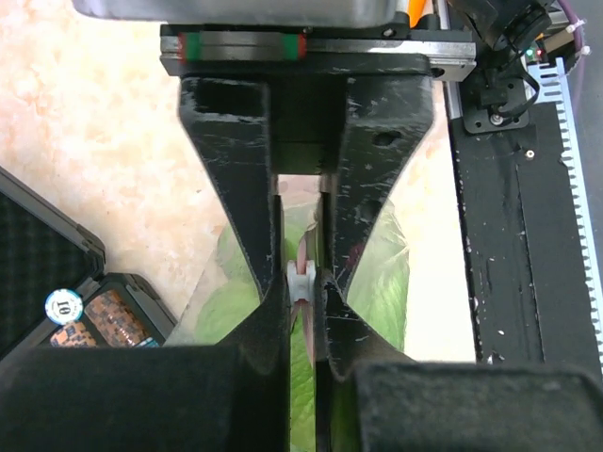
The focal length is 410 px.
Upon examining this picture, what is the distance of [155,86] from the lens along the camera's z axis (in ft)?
1.748

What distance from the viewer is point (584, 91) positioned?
444 millimetres

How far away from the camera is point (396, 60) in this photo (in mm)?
101

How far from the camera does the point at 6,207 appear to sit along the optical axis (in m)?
0.417

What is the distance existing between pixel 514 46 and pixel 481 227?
0.603ft

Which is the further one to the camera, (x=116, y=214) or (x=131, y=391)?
(x=116, y=214)

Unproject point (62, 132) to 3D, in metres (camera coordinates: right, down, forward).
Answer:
(-0.320, -0.126, 0.546)

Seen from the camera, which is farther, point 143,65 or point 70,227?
point 143,65

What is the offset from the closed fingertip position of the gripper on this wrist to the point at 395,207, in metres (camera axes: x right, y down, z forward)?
(0.106, -0.041, 0.318)

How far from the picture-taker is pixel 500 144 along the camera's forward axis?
0.451 meters

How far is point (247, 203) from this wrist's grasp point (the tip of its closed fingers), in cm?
4.0

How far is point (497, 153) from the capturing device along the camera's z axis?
17.76 inches

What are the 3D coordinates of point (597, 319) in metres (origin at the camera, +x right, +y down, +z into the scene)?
(0.308, 0.097, 0.414)

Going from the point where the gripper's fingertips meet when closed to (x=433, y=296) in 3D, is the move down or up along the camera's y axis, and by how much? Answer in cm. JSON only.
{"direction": "down", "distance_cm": 5.8}

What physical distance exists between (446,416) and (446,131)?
18.89 inches

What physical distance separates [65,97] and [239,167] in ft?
1.831

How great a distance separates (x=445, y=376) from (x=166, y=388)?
0.023 meters

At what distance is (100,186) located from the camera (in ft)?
1.727

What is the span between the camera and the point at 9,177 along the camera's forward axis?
1.352 feet

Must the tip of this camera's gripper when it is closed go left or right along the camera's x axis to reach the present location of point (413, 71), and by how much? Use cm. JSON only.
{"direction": "right", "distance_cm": 2.6}

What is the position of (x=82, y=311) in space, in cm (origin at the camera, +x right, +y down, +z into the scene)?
(-24.0, 9.4, 44.7)

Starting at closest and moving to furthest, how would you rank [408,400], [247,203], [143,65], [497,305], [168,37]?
1. [408,400]
2. [168,37]
3. [247,203]
4. [497,305]
5. [143,65]

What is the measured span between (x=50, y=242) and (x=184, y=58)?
0.425 m

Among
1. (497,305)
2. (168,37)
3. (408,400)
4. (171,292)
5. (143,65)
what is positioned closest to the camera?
(408,400)

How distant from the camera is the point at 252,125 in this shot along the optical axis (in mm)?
98

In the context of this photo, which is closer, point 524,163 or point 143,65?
point 524,163
